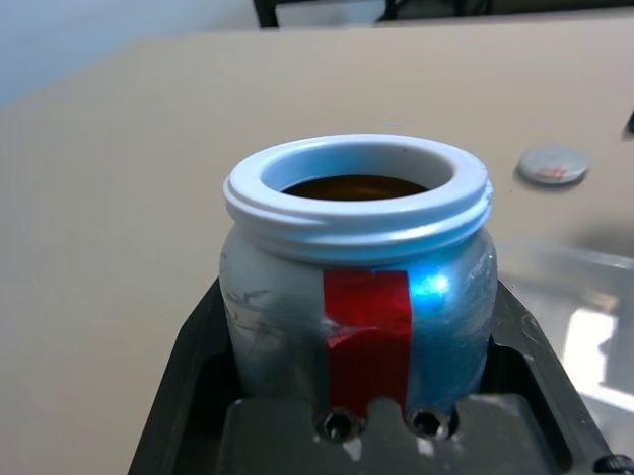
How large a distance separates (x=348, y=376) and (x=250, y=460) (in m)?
0.022

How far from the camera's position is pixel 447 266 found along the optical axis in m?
0.072

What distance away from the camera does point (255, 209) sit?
0.072 metres

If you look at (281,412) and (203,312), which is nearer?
(281,412)

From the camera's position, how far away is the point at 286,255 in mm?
71

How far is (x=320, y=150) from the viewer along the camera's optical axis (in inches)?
4.03

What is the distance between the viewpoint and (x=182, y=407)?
71mm

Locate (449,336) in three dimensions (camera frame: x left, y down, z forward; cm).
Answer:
(-2.3, 1.8, 7.0)

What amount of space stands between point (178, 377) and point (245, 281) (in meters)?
0.023

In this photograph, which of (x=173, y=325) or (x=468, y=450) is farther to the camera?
(x=173, y=325)

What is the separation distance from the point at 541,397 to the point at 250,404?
5.0cm

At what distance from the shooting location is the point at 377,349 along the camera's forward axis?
0.068 metres

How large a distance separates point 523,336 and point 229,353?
0.060 m

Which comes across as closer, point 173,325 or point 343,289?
point 343,289

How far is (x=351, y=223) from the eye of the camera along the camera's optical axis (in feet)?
0.217

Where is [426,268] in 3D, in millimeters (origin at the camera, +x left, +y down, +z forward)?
(-19, 6, 71)

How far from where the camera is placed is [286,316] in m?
0.070
